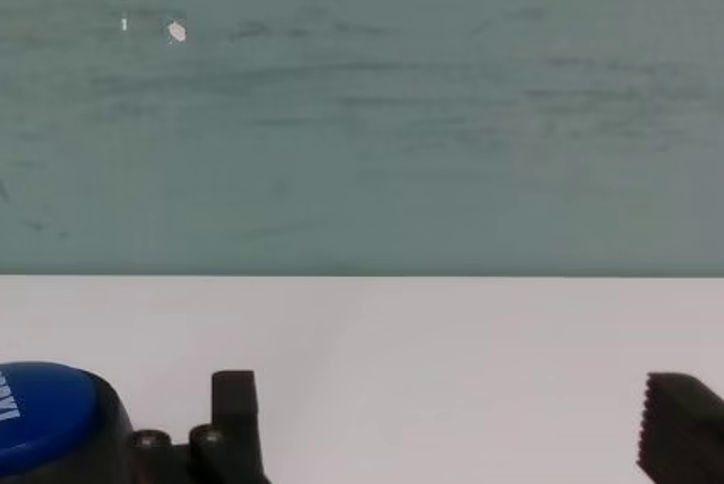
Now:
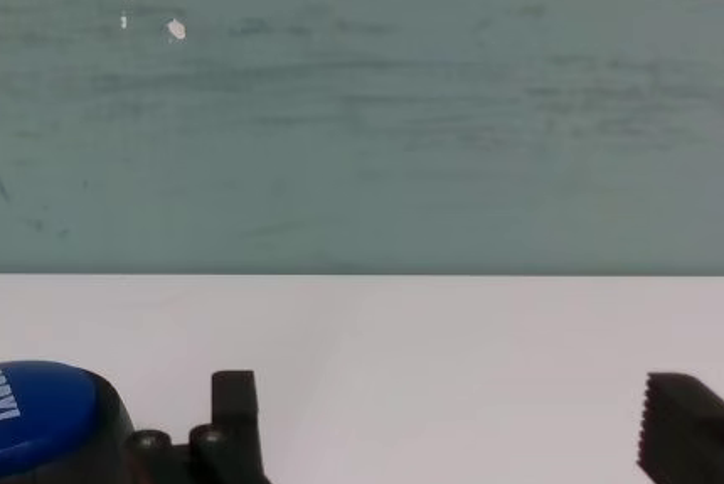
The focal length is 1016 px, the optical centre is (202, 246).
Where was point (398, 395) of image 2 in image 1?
[397, 397]
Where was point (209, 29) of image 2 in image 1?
[209, 31]
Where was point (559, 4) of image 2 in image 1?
[558, 6]
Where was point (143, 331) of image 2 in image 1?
[143, 332]
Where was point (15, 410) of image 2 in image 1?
[15, 411]
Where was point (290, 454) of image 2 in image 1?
[289, 455]
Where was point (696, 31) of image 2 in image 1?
[694, 33]
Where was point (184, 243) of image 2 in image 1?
[184, 245]
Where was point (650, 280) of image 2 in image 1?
[649, 282]
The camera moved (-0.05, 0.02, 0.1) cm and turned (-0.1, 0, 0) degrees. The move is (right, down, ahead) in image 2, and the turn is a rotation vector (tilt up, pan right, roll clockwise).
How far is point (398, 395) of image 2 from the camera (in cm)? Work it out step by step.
Same point in image 1: (397, 397)
Lens distortion: small
Without the rotation = (397, 397) rotated by (0.1, 0, 0) degrees = (397, 395)
Disparity in x = 397 - 398 = -1 px, too small to triangulate
Depth by eye ≈ 38.2 cm
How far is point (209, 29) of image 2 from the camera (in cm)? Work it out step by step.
Same point in image 1: (209, 31)
Lens distortion: small
Without the rotation = (209, 31) rotated by (0.1, 0, 0) degrees = (209, 29)
Disparity in x = 209 - 209 = 0 px, too small to triangulate
Depth by eye ≈ 48.0 cm
